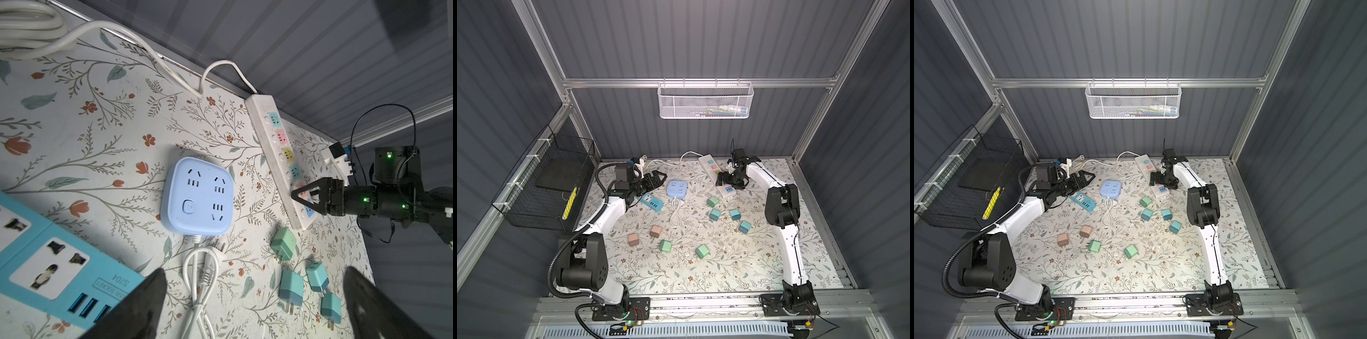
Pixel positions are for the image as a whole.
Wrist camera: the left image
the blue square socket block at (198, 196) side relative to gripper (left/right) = left
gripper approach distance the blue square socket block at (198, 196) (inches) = 6.2
